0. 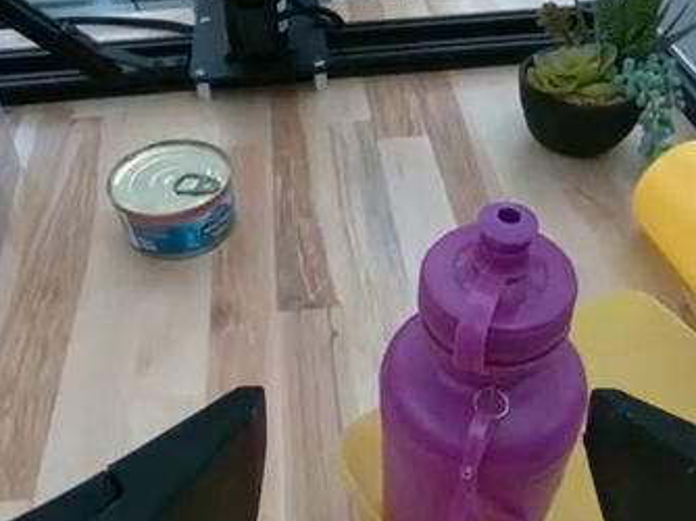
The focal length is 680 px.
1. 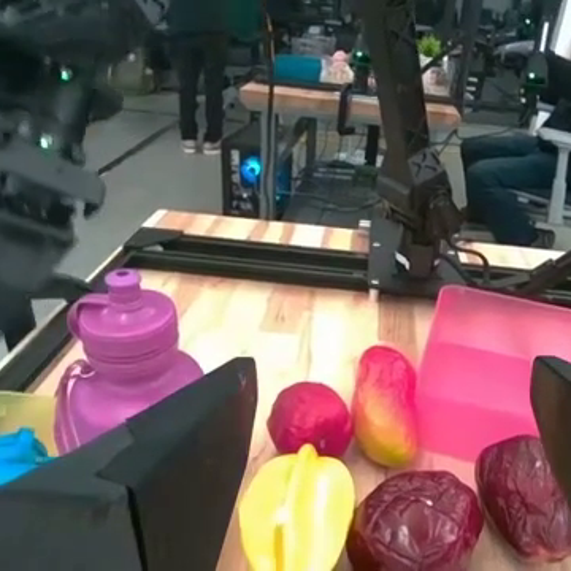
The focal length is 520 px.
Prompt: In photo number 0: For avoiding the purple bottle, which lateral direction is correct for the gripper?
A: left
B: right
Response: A

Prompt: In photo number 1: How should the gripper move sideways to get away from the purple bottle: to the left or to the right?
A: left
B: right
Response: B

